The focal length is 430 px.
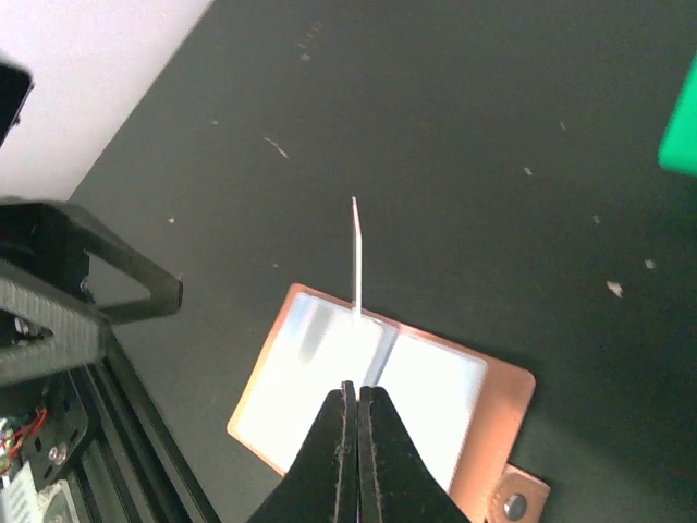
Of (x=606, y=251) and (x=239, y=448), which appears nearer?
(x=606, y=251)

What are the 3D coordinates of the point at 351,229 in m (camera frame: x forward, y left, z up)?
(0.288, -0.005, 0.023)

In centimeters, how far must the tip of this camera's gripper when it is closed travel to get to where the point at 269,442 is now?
17.0

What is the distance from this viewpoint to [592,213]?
20.9cm

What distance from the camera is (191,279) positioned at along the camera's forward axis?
35.8 cm

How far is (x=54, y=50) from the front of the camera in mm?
548

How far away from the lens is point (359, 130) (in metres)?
0.322

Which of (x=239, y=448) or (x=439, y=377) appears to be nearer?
(x=439, y=377)

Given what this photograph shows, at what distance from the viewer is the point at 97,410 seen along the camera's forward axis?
351 mm

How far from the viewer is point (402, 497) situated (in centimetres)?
5.3

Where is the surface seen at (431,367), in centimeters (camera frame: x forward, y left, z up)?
(21.3, -4.4, -5.2)

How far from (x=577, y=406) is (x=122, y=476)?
30.5cm

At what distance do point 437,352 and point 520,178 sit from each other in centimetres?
10.8

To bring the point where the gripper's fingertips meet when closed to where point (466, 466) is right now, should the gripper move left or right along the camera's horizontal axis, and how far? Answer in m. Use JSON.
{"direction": "right", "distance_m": 0.052}

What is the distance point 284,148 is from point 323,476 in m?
0.332

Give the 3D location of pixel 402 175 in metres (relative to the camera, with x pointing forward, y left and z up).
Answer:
(0.283, -0.039, 0.058)

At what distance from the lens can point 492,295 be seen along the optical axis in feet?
0.721

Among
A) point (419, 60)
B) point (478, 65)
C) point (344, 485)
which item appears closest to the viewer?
point (344, 485)

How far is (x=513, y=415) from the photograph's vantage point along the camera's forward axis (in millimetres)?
189

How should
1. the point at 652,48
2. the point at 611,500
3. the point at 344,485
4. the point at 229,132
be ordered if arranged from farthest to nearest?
the point at 229,132 → the point at 652,48 → the point at 611,500 → the point at 344,485

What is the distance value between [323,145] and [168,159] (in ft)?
0.714

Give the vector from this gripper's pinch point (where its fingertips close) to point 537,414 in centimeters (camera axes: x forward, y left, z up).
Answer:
(9.3, -8.3, -3.4)

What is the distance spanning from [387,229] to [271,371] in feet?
0.373

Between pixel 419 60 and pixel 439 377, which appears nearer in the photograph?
pixel 439 377

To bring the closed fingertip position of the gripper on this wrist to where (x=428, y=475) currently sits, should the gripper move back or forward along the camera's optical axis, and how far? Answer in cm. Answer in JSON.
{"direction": "back", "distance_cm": 3.7}

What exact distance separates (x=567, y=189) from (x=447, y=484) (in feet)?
0.518

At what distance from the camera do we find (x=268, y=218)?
337mm
